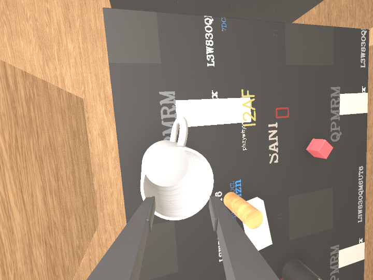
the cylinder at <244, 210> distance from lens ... 25.7 centimeters
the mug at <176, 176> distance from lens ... 28.7 centimeters
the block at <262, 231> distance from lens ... 31.6 centimeters
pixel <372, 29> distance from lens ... 137.3 centimeters
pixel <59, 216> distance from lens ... 60.6 centimeters
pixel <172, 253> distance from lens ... 29.9 centimeters
